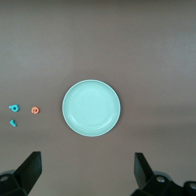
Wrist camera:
> Is the green plate @ 91,108 less than 0.83 m away from the gripper tips or not? (yes/no)
yes
